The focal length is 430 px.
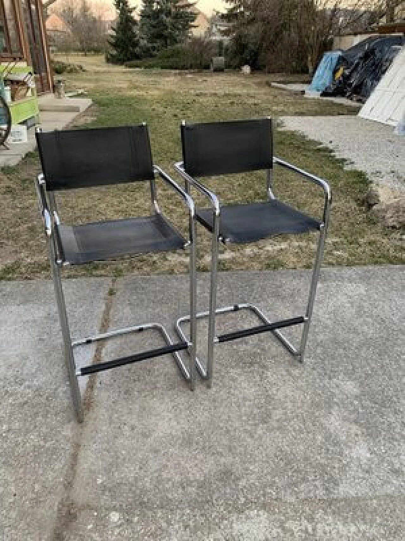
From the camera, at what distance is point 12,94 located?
17.6ft

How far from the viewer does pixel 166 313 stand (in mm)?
2055

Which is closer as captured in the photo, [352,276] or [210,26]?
[352,276]

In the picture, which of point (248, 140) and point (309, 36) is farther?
point (309, 36)

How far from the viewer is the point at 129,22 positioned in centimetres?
2516

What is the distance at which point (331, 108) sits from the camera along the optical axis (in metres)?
8.52

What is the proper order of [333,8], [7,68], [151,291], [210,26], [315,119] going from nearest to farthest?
[151,291] < [7,68] < [315,119] < [333,8] < [210,26]

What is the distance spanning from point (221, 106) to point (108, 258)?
769cm

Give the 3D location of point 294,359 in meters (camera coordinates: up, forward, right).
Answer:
(-0.36, 1.78, 0.38)

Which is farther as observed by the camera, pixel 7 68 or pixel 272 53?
pixel 272 53

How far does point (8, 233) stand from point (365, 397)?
8.05 ft

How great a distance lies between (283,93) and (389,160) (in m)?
6.78

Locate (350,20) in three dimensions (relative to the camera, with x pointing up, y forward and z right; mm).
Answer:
(8322, 14508, 4948)

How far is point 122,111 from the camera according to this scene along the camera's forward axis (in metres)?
7.67

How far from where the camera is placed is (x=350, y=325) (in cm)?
198

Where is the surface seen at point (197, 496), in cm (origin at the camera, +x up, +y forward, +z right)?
(-64, 123, -1)

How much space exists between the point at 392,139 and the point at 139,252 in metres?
5.47

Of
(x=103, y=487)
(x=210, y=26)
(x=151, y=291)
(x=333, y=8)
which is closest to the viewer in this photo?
(x=103, y=487)

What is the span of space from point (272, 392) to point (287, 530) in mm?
518

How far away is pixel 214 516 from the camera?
1.18 m

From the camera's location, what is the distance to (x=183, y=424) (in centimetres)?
146

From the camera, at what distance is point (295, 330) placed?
1.97 metres

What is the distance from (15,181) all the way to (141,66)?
19570mm
